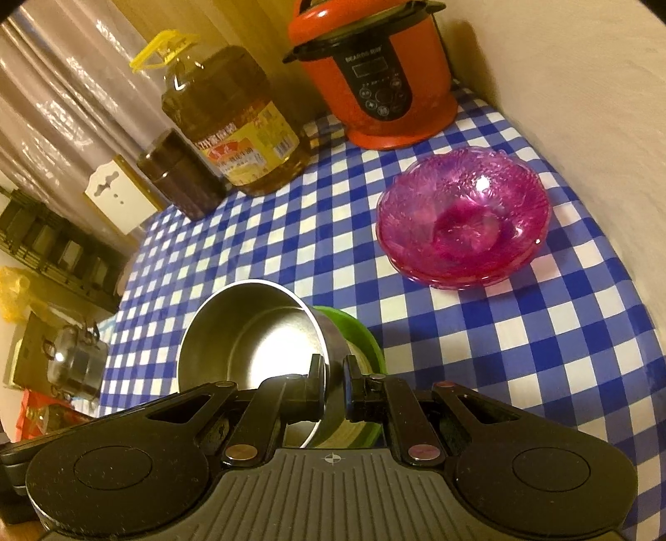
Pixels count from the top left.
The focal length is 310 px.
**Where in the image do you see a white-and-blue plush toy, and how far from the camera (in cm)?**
Can't see any white-and-blue plush toy

**How far is the green bowl from me, looking through this camera?**
~22.6 cm

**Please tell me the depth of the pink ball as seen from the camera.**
Not found

**Measure pixel (209, 380) to pixel (414, 45), straight line.**
~43.3 cm

**Give me the range from the camera to the steel pot at (74, 366).**
~82.6 cm

**At which pixel can you see a steel bowl, and how far away, in cm?**
(249, 333), 20.0 cm

**Pixel (214, 377) is how far from pixel (480, 251)?**
~26.5 cm

